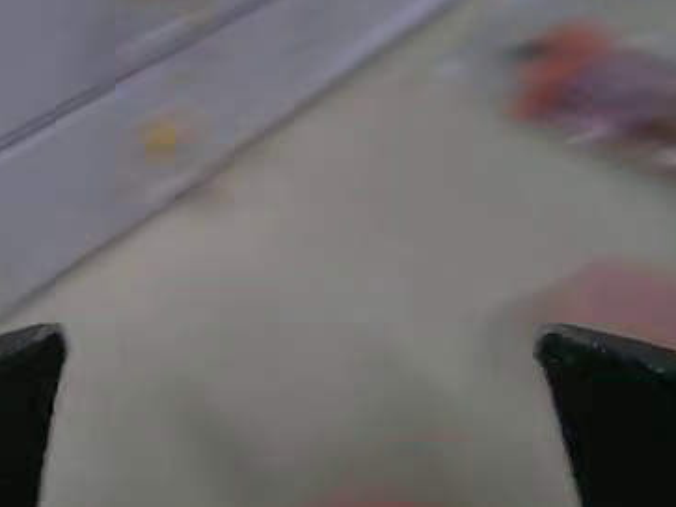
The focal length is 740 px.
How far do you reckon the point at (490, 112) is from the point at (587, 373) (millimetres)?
231 mm
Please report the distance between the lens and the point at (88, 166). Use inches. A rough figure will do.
8 in
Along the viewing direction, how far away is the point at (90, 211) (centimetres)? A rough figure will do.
22 cm
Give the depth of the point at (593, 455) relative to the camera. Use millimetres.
92 mm
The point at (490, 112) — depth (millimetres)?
311 mm
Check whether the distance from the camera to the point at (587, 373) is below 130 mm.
yes
